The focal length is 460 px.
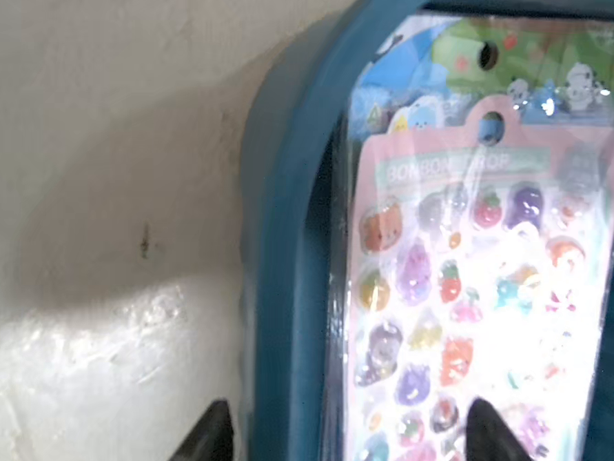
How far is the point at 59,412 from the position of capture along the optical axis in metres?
0.135

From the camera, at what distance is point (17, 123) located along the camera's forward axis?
109 mm

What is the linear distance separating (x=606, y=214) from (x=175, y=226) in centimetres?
14.1

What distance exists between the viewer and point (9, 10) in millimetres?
101

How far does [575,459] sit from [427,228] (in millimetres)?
127

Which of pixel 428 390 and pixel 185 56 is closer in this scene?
pixel 185 56

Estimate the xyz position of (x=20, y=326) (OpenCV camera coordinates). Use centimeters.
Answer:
(-6.8, 2.0, 12.4)

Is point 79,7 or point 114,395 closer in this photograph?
point 79,7

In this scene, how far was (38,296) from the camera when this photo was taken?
123mm

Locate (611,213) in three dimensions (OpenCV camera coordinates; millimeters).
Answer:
(107, -6, 153)

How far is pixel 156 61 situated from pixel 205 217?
0.040 m

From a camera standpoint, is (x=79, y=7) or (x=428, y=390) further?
(x=428, y=390)

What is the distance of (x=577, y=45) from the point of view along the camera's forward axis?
129 mm

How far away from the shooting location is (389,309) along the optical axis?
0.436 ft

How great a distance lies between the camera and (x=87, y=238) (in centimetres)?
12.2

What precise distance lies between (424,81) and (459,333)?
7.4 cm

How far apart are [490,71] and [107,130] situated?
10.2 cm

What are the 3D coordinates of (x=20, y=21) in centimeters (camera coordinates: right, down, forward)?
(-6.2, -4.3, 10.2)

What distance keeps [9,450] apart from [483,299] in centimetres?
13.3

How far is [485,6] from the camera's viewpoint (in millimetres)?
110

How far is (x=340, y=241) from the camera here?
122 millimetres
